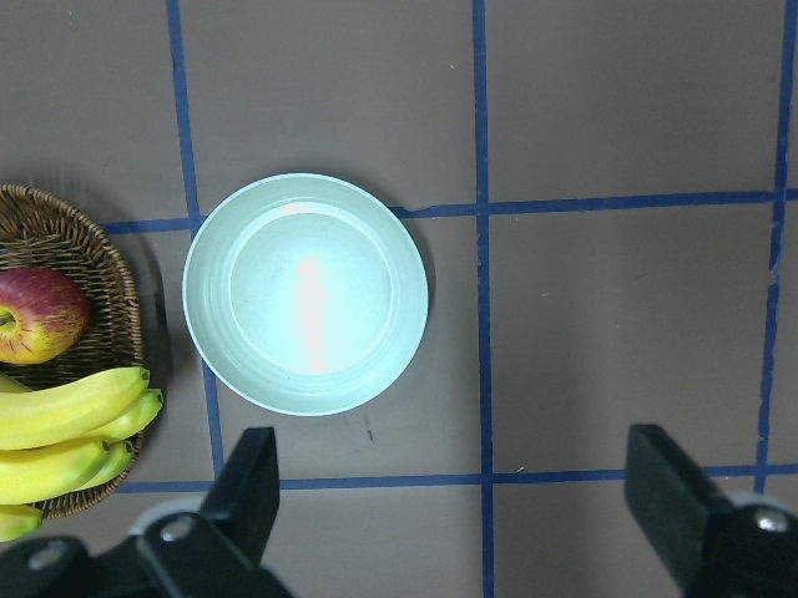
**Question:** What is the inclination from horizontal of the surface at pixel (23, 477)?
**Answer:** 12°.

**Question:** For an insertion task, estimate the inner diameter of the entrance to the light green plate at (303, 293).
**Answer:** 7.3 inches.

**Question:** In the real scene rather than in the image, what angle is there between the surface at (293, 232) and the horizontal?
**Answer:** 3°.

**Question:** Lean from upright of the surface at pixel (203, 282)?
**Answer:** 60°.

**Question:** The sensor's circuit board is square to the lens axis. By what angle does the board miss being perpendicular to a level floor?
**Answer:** 80°.

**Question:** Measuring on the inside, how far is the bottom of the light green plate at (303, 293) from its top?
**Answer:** 0.7 inches.

